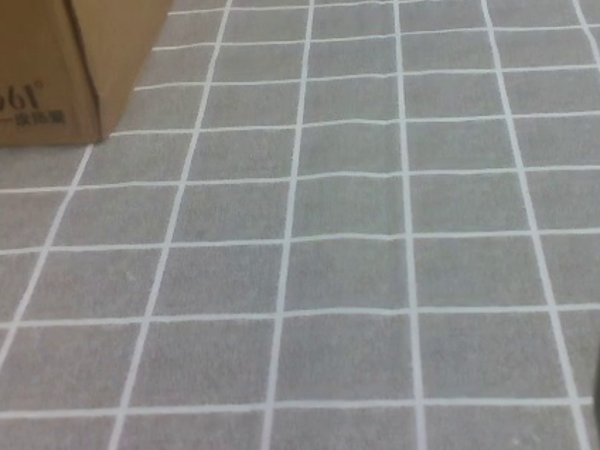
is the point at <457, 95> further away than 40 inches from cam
No
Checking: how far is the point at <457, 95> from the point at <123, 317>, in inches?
7.5
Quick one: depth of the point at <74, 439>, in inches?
11.0
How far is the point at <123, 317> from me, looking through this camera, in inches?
12.5
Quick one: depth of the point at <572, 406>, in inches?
10.6
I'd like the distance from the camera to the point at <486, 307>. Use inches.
12.0
